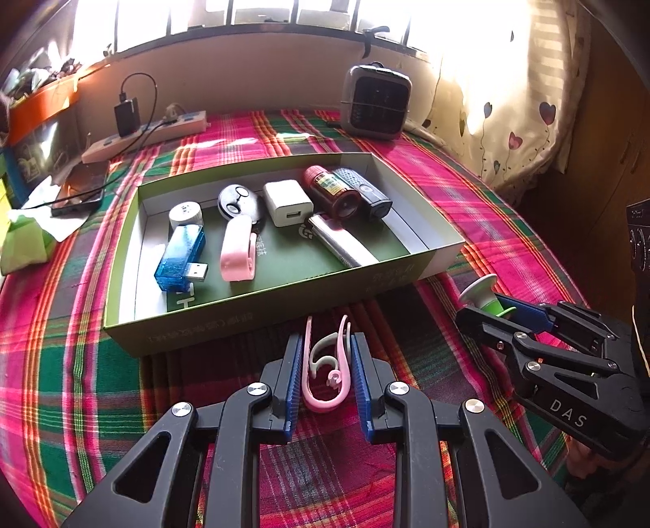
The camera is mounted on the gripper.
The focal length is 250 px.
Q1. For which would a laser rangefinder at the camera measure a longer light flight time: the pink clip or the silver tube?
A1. The silver tube.

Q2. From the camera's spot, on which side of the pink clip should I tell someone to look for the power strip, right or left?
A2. Left.

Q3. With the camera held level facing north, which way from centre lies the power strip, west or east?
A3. West.

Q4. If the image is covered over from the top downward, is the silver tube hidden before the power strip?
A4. No.

